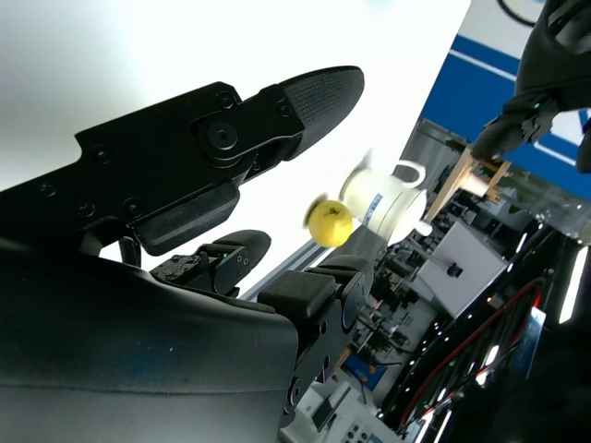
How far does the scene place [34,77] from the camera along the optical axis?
0.15 metres

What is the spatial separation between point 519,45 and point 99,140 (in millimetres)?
1173

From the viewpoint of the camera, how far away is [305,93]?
0.09 metres

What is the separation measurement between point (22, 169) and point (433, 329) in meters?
5.47

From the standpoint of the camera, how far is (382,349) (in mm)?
5035

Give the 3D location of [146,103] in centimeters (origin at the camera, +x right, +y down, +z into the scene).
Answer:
(-8.5, -6.7, 20.2)

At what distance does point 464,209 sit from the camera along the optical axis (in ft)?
17.69

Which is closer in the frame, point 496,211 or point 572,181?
point 572,181

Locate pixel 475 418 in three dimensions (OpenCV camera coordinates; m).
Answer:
(1.785, 1.964, 3.632)

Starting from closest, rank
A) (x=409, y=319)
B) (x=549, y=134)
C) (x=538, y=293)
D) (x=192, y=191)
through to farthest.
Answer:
(x=192, y=191), (x=549, y=134), (x=538, y=293), (x=409, y=319)

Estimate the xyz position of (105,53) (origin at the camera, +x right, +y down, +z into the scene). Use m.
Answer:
(-0.090, -0.080, 0.168)

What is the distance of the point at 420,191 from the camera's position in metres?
0.49

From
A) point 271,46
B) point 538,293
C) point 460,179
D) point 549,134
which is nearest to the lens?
point 271,46

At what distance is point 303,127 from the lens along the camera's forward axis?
0.292 feet

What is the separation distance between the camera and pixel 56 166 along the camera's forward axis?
18.1cm

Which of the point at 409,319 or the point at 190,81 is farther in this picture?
the point at 409,319

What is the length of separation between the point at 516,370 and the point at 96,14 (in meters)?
4.36

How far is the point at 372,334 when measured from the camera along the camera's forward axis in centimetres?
504.4

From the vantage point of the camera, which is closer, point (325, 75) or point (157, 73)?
point (325, 75)

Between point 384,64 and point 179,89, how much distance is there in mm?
312

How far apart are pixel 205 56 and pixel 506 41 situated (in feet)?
3.43

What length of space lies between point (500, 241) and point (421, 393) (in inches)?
95.63

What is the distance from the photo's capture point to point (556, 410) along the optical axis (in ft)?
9.44
